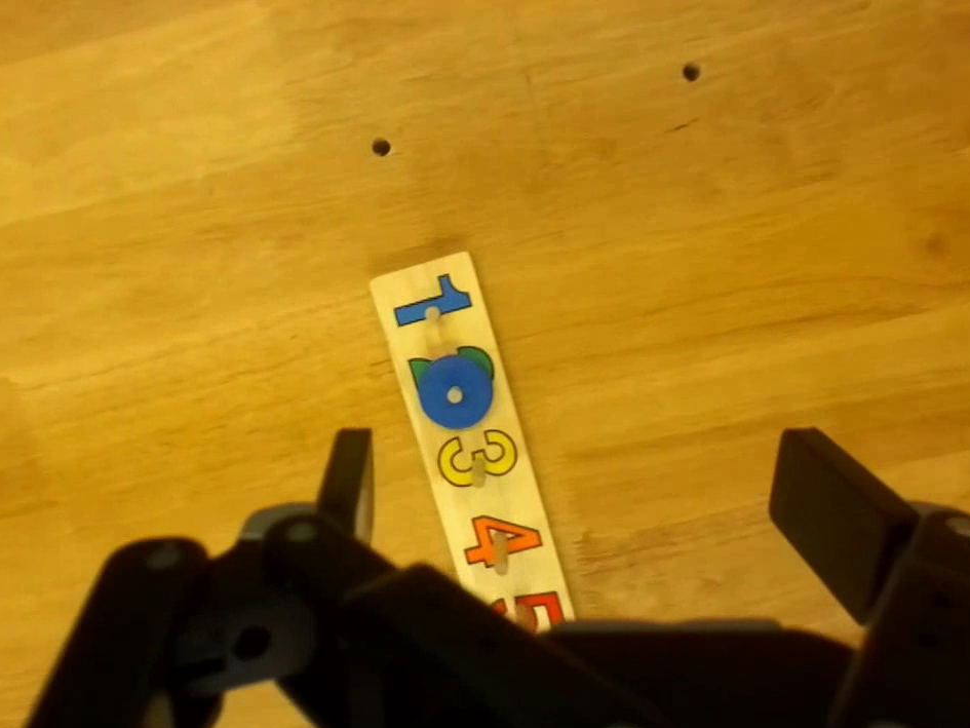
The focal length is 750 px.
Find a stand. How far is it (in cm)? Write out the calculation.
Location: (487, 501)
Opposite edges: (424, 464), (523, 433)
Apparent size = √((523 - 424)² + (464 - 433)²) = 104 px
True size ≈ 5.5 cm
Distance = focal length × true size / apparent size = 750 × 5.5 / 104 = 39.7 cm
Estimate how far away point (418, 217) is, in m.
0.384
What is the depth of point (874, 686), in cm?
7.5
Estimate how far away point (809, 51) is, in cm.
36.3
